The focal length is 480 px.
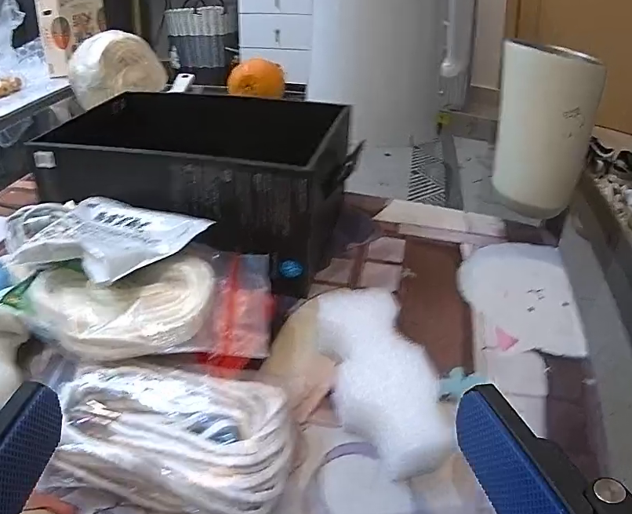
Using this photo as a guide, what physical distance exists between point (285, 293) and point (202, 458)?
124 millimetres

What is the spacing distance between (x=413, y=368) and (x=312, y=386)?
47 millimetres

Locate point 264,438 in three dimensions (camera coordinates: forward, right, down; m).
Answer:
(0.159, -0.017, 0.063)

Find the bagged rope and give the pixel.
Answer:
[175,450]

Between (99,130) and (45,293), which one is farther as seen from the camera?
(99,130)

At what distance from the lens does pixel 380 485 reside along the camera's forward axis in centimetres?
16.6

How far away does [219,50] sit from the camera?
6.705 ft

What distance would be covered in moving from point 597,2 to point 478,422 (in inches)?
102.26

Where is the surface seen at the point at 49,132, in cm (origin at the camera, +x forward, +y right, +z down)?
(26.1, -16.5, -7.9)

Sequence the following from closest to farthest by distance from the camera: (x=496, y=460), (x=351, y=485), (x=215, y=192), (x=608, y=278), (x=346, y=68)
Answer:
(x=496, y=460) → (x=351, y=485) → (x=215, y=192) → (x=608, y=278) → (x=346, y=68)

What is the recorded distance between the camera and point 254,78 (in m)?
0.505

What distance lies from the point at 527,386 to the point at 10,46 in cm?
140.5

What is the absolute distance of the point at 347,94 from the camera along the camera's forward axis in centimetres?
44.9

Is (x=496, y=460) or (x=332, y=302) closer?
(x=496, y=460)

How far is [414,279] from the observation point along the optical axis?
0.908 ft

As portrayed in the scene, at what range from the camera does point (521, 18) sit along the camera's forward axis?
6.632ft

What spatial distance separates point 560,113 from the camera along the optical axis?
303 millimetres

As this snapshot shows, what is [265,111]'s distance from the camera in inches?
12.82
